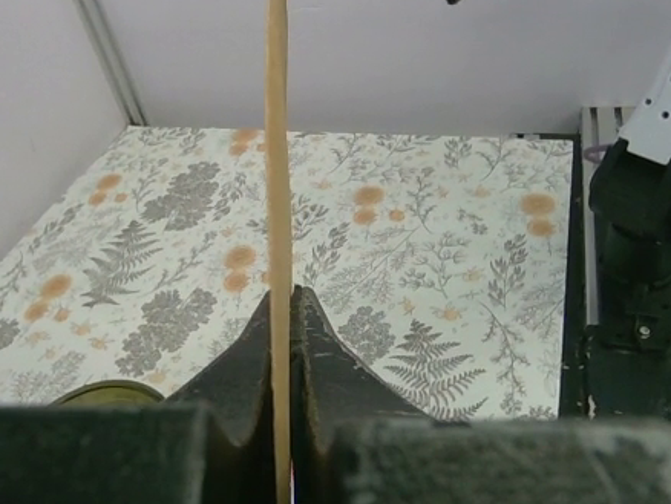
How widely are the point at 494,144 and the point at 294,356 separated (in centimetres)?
76.1

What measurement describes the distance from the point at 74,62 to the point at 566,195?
0.739 meters

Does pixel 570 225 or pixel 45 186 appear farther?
pixel 45 186

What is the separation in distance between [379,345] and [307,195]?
10.49 inches

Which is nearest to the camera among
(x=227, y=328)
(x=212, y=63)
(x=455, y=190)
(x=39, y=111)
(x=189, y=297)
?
(x=227, y=328)

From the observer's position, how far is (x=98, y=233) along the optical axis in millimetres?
802

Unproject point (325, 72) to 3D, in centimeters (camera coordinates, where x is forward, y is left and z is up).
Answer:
(89.2, 1.6, 26.9)

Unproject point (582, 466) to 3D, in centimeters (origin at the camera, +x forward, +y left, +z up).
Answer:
(3.3, -1.3, -1.1)

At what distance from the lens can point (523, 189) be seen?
0.740 metres

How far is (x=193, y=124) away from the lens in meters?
1.028

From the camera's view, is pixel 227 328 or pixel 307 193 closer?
pixel 227 328

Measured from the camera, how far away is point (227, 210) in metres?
0.797

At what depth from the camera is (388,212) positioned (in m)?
0.746

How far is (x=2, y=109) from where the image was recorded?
2.572ft

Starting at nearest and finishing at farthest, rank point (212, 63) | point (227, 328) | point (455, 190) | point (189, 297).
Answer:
point (227, 328) < point (189, 297) < point (455, 190) < point (212, 63)

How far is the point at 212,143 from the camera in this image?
0.926 meters

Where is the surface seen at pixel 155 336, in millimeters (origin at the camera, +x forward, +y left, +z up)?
(653, 198, -93)

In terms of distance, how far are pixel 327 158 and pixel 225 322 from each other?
0.998ft

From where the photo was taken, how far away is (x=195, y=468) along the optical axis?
3.5cm

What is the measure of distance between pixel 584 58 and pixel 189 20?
56.7 centimetres

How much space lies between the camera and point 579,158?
30.25 inches

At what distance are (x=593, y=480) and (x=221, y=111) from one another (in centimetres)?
101.1

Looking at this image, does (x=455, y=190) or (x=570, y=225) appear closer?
(x=570, y=225)
